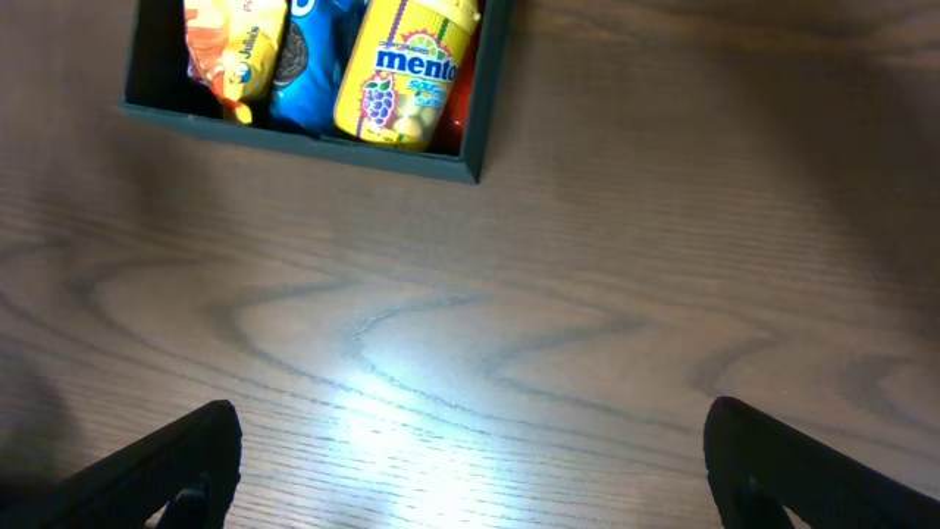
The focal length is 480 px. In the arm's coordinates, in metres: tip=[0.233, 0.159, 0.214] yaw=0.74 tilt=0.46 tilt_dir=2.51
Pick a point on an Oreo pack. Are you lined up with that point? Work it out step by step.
Oreo pack: pixel (325, 22)
Going straight down, the gripper lands at: (500, 322)
Offset right in the picture ≈ -0.094 m
Offset up in the picture ≈ 0.170 m
Picture right, in the arm's axes = (cos(yaw), sin(yaw)) = (cos(0.74), sin(0.74)) = (0.738, 0.674)
Picture up, in the arm's axes = (-sin(yaw), cos(yaw)) = (-0.674, 0.738)
Move = offset right × picture right + offset up × picture up = -0.094 × (0.738, 0.674) + 0.170 × (-0.674, 0.738) = (-0.184, 0.062) m
New position = tip + move = (0.233, 0.159) + (-0.184, 0.062) = (0.049, 0.221) m
Distance to move = √((-0.184)² + 0.062²) = 0.194 m
Lined up (within 0.02 m)? 0.194 ≥ 0.02, so no
